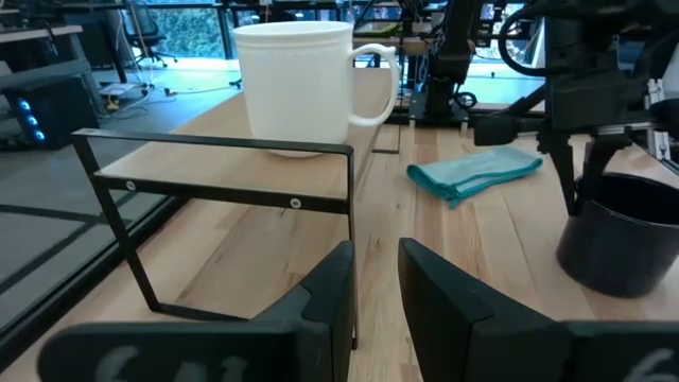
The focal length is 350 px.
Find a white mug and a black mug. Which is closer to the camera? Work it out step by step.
White mug: pixel (295, 53), depth ≈ 22.3 cm
Black mug: pixel (619, 245), depth ≈ 30.1 cm
Comparison: 22.3 < 30.1
Closer to the camera: white mug
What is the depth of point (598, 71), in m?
0.295
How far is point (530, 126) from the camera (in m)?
0.350
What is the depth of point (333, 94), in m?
0.256
